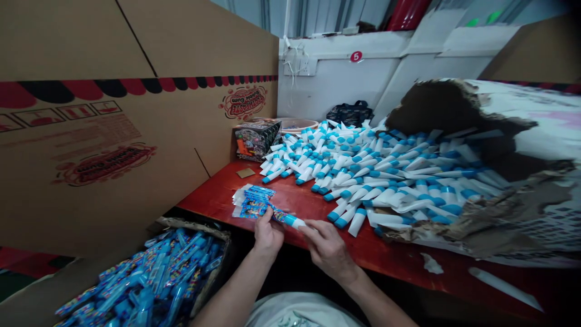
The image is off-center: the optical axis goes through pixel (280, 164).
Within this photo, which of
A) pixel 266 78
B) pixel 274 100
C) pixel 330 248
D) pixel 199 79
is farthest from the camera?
pixel 274 100

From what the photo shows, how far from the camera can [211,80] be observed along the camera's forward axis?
1.411ft

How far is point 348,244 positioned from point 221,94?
70.7 centimetres

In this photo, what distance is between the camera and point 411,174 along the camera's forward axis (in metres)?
0.498

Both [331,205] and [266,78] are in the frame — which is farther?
[266,78]

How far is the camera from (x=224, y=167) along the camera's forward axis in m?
0.640

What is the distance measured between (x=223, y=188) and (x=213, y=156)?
0.554 feet

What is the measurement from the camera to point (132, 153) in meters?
0.308

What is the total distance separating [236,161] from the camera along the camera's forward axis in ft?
2.298

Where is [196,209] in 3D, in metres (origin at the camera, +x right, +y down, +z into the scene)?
(-0.270, 0.191, 0.459)

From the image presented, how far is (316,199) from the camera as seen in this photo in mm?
502

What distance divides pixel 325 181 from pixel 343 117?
52.7cm

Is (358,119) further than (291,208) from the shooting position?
Yes

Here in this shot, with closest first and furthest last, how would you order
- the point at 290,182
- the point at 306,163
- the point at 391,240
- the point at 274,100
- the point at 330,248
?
the point at 330,248 → the point at 391,240 → the point at 290,182 → the point at 306,163 → the point at 274,100

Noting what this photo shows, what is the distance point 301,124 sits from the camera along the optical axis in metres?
0.957

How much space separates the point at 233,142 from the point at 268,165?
20.7cm

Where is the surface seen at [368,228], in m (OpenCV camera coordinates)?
(0.249, 0.243, 0.408)

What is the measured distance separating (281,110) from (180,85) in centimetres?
71.0

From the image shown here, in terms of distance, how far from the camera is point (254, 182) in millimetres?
574

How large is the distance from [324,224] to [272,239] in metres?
0.121

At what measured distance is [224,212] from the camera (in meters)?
0.449

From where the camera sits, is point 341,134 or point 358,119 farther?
point 358,119

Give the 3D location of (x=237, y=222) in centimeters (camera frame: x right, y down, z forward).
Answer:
(-12.7, 22.7, 42.3)
